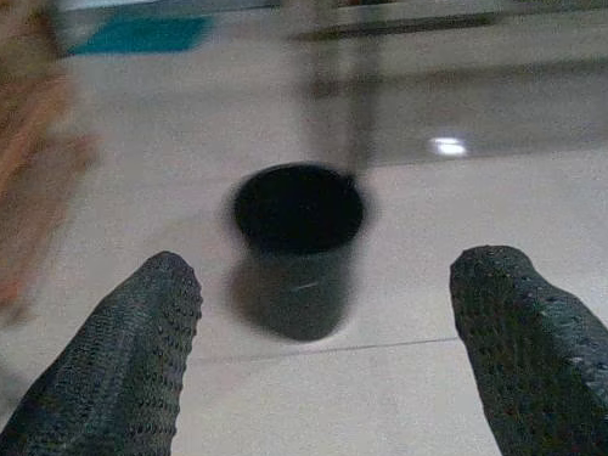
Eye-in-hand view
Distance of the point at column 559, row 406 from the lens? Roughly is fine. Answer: 6 cm
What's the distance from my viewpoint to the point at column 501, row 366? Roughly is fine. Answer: 8 cm
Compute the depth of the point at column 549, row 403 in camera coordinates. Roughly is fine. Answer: 7 cm
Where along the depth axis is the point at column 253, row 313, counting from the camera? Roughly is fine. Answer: 98 cm
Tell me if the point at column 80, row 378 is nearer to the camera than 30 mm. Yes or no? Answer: no
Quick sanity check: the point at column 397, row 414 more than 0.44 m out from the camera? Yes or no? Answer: yes
